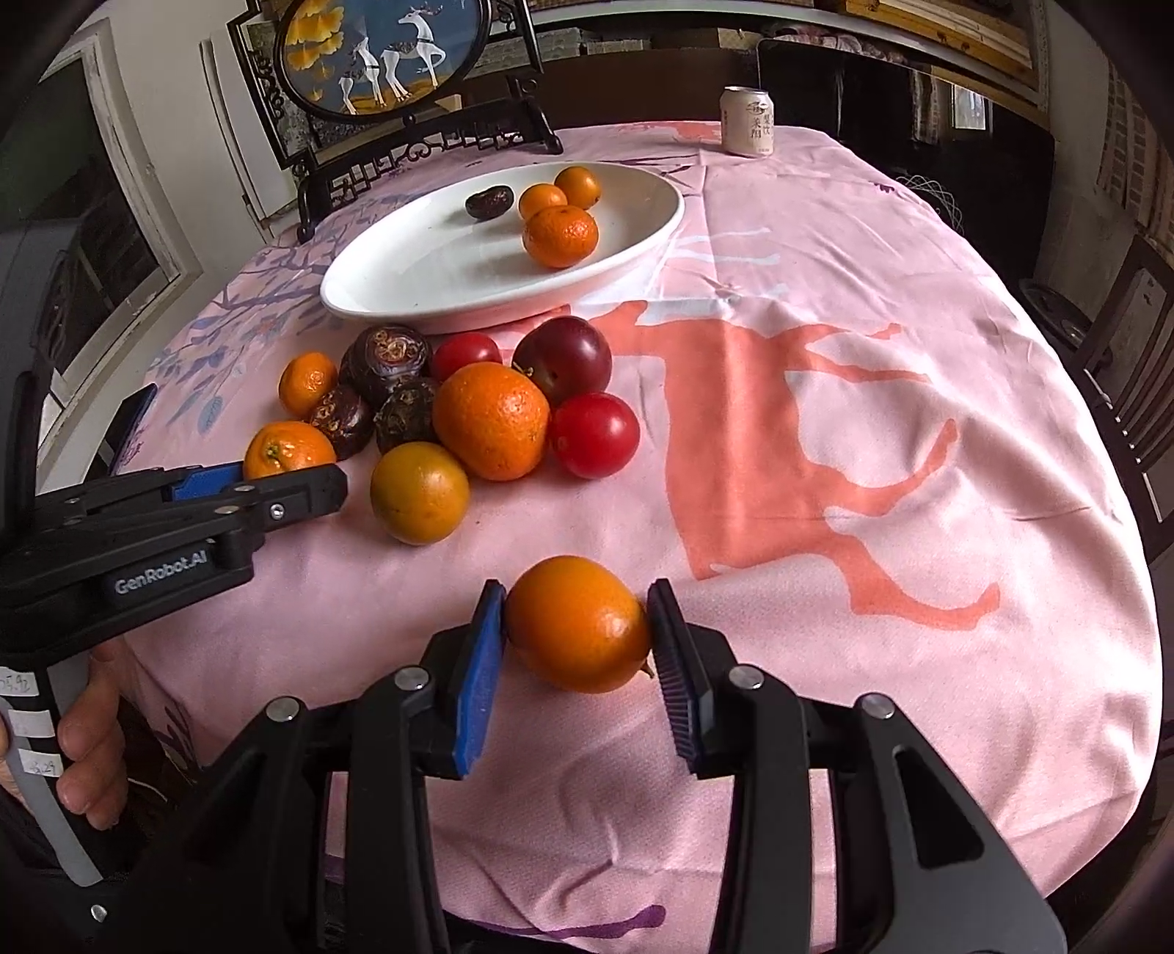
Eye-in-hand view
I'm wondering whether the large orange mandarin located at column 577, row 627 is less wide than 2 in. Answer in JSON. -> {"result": true}
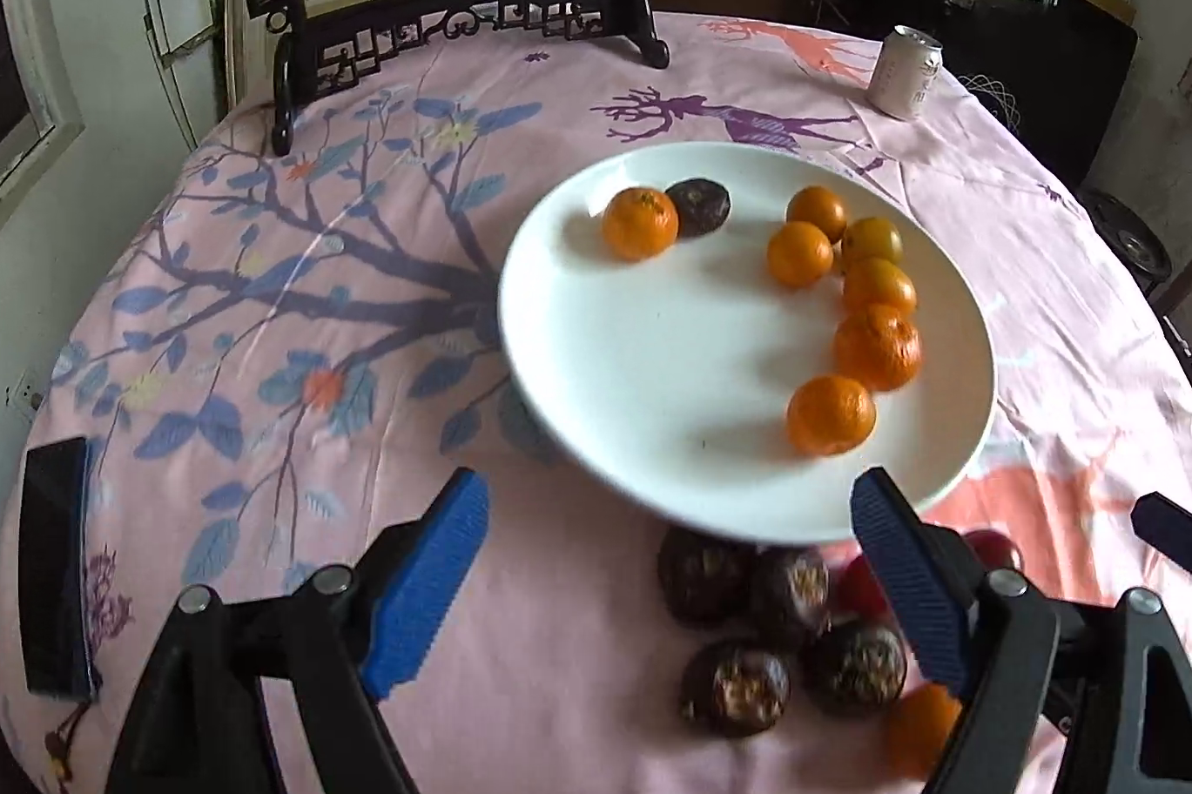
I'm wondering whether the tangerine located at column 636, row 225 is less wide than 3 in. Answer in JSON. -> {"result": true}
